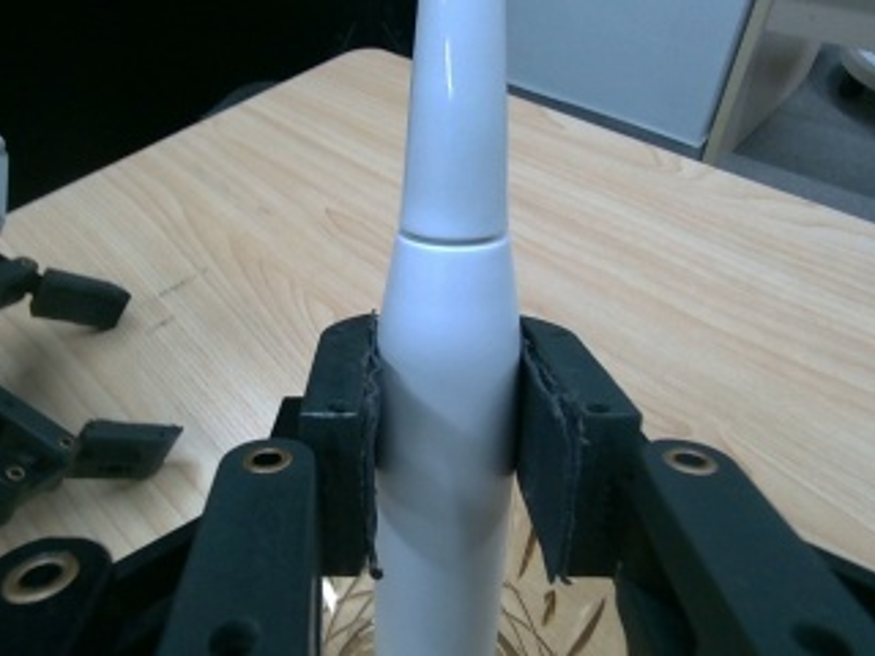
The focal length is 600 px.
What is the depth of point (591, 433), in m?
0.07
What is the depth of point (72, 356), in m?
0.29
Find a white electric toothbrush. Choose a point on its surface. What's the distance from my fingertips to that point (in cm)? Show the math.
Where the fingertips would meet: pixel (439, 373), depth ≈ 11.2 cm
White electric toothbrush: pixel (447, 326), depth ≈ 8.7 cm
Forward = object depth − fingertip depth = 8.7 − 11.2 = -2.5 cm
Right of the fingertips ≈ -0.1 cm
Down from the fingertips ≈ -0.9 cm
Straight-line distance = √(forward² + right² + down²) = √((-2.5)² + (-0.1)² + (-0.9)²) = 2.7 cm
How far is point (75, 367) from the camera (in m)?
0.28
